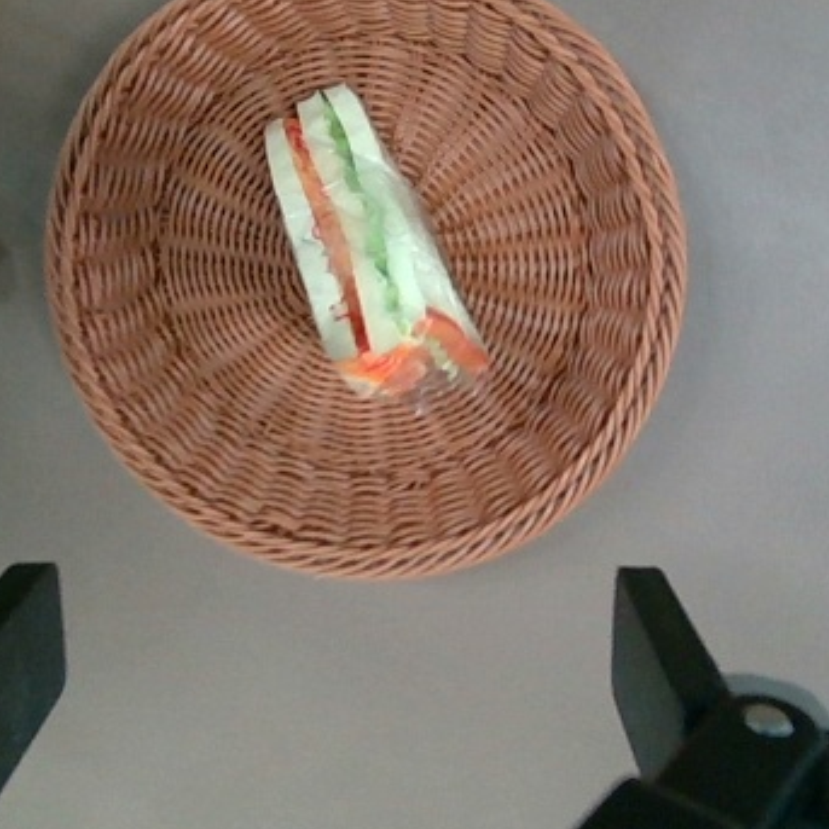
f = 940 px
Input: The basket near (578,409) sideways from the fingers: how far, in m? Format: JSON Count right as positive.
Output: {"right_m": 0.091}
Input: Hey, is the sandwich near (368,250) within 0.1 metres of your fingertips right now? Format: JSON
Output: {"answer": false}
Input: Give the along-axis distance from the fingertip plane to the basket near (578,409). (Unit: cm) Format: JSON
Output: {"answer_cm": 27.1}
